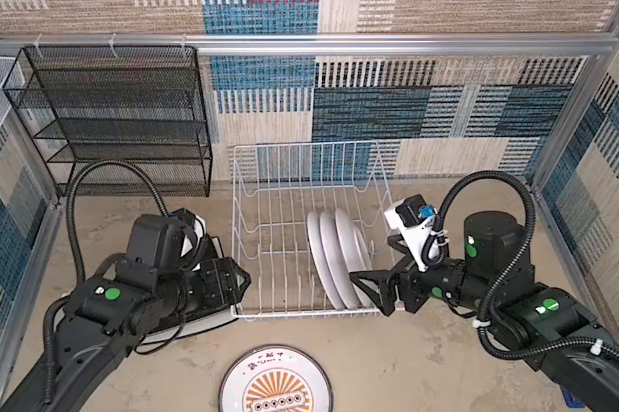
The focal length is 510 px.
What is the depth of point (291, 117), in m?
1.120
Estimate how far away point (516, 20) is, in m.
0.956
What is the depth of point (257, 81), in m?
1.051
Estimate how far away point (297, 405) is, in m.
0.883
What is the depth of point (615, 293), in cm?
99.9
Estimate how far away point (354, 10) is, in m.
0.935
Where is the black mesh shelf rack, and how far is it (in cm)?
(106, 121), 111.7 cm
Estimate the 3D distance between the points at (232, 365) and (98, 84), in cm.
63.2
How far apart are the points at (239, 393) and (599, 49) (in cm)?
93.1
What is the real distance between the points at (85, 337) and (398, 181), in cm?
93.3
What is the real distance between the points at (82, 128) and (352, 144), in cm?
61.0
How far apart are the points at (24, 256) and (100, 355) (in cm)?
76.1
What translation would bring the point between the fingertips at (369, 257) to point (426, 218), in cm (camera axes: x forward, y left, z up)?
-11.5, -5.0, 5.5
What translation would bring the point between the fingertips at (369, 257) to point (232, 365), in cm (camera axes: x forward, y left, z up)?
17.5, 21.8, -20.5
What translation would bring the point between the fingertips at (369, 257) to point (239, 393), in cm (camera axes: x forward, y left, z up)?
14.7, 20.4, -24.6
